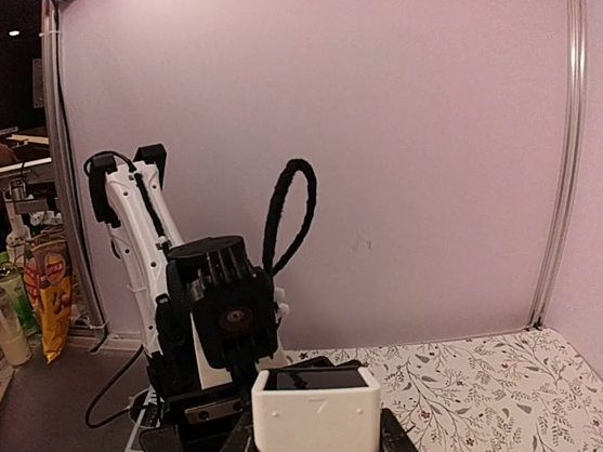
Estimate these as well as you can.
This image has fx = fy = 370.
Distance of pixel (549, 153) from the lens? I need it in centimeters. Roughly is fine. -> Its depth is about 64 cm.
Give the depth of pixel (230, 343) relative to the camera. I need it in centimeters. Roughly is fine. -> I'd estimate 16 cm.
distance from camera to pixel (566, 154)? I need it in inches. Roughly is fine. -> The depth is 25 in.
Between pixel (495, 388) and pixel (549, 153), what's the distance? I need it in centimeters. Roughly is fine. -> Looks like 49 cm.
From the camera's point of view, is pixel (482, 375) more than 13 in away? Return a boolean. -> true
